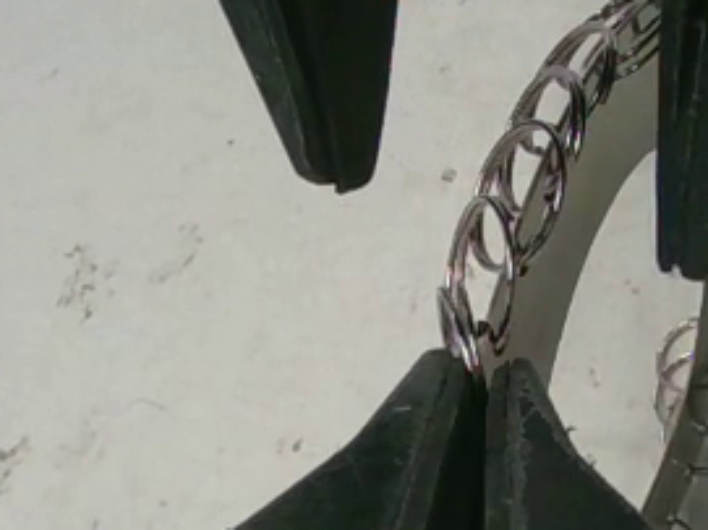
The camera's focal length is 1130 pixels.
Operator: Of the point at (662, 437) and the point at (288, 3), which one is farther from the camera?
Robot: The point at (662, 437), by depth.
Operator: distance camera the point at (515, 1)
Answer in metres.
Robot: 0.372 metres or so.
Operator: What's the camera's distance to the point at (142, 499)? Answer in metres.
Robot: Roughly 0.370 metres from the viewpoint.
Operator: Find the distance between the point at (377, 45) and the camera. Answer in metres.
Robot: The depth is 0.166 metres.
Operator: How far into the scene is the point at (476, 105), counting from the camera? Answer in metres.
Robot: The depth is 0.362 metres.
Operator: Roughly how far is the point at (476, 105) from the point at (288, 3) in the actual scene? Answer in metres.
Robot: 0.225 metres or so.
